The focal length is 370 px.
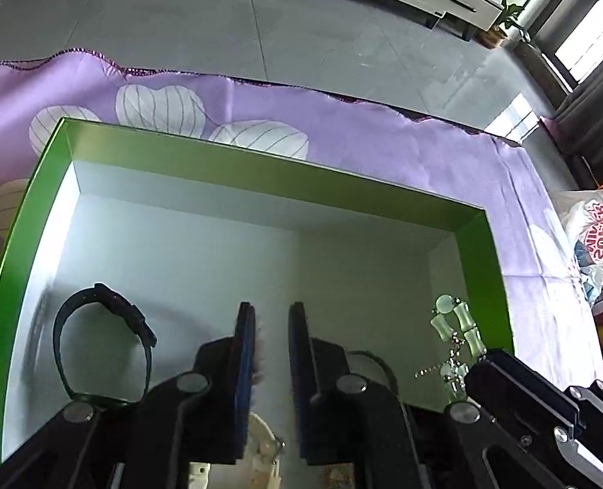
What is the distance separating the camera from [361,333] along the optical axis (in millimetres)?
246

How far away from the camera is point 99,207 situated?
21.4cm

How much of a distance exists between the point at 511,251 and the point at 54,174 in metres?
0.41

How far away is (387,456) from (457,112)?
1567mm

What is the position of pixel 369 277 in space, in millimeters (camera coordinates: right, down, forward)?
(50, 24, 267)

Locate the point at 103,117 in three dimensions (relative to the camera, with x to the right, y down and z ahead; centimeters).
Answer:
(-15.4, -9.9, 24.7)

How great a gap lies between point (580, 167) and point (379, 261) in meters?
2.08

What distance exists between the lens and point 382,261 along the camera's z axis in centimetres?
27.7

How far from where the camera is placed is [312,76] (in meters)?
1.10

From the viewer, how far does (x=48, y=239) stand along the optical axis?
6.62 inches

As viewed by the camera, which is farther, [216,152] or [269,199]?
[269,199]

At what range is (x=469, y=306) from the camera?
9.53 inches

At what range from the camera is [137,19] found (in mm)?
956

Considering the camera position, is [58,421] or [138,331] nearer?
[58,421]

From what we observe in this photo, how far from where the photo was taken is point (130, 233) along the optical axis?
0.22m

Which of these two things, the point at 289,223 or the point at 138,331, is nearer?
the point at 138,331

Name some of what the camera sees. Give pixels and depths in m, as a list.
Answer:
- white floor (390, 74): 1.292 m
- cream-coloured wristwatch (234, 480): 0.175 m
- black strap wristwatch (103, 342): 0.183 m

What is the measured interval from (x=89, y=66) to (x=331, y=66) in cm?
106.8
